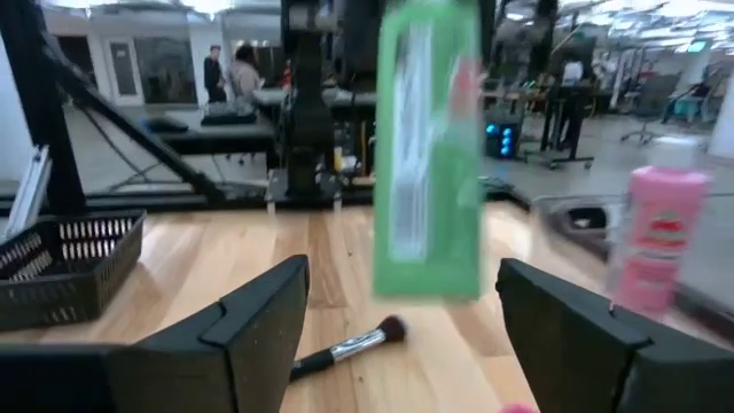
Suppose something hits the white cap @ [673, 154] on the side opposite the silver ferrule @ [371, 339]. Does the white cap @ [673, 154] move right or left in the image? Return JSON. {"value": "left"}
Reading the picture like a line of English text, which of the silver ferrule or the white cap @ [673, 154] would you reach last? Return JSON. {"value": "the white cap"}
